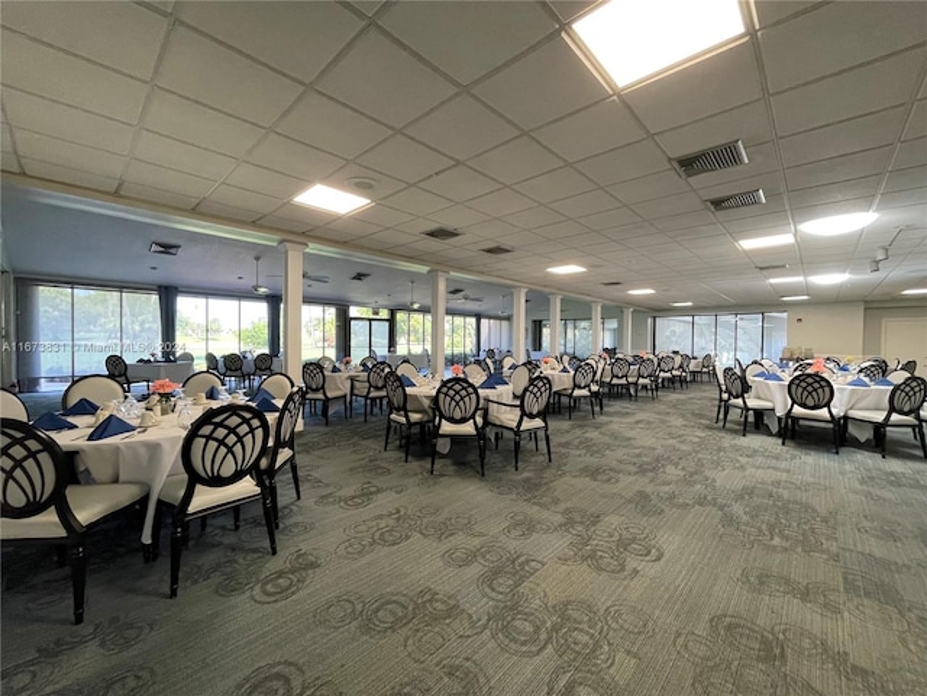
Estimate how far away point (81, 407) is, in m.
2.982
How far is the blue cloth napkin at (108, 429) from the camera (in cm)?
232.6
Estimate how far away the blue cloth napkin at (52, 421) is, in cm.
249.0
